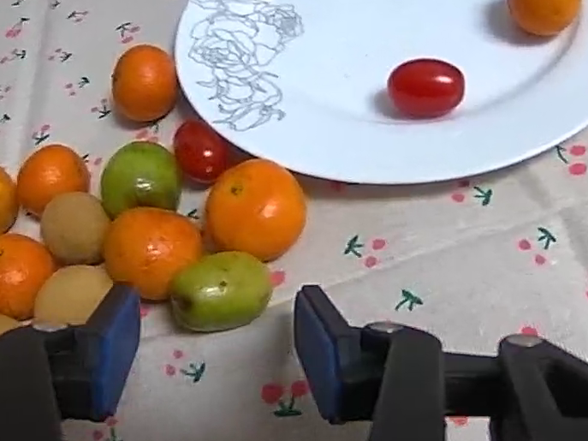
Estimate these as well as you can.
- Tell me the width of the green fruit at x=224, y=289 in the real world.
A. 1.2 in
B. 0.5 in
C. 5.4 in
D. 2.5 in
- A
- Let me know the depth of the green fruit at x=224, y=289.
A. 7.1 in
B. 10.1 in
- A
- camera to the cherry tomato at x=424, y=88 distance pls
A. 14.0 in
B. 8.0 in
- B
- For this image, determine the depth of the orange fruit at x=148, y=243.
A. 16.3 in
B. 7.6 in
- B
